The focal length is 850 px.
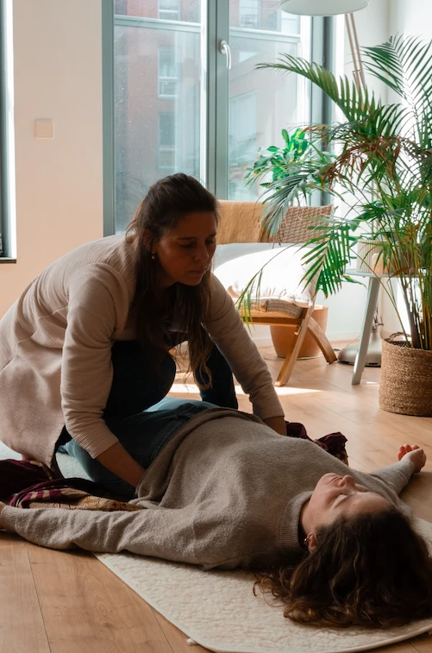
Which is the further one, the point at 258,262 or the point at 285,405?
the point at 258,262

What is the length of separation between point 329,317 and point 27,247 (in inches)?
70.9

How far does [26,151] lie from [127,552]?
8.62ft

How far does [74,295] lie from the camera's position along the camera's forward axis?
2.04 metres

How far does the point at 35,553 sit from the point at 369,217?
1886mm

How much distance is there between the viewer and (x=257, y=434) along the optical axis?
1.95 meters

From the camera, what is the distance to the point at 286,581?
166 cm

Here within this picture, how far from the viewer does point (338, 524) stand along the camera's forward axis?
1544 mm

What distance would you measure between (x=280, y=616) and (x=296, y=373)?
2.52m

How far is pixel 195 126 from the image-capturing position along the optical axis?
15.3 ft

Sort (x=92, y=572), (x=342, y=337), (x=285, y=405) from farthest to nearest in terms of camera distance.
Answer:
(x=342, y=337)
(x=285, y=405)
(x=92, y=572)

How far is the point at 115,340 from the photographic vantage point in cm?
211

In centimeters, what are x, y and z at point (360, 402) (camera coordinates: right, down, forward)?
(58, 31, 347)

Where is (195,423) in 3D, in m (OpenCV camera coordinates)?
(-0.05, 0.23, 2.02)

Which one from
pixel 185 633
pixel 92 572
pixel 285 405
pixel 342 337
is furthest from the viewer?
pixel 342 337

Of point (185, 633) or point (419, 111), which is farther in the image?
point (419, 111)

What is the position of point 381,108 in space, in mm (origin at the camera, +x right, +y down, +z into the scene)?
(626, -825, 3230)

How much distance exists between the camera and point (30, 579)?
1.77 metres

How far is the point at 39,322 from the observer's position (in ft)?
7.59

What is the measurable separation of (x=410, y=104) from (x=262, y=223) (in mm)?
1008

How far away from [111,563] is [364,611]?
0.57 m

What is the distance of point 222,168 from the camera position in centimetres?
469

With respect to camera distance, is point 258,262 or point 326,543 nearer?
point 326,543
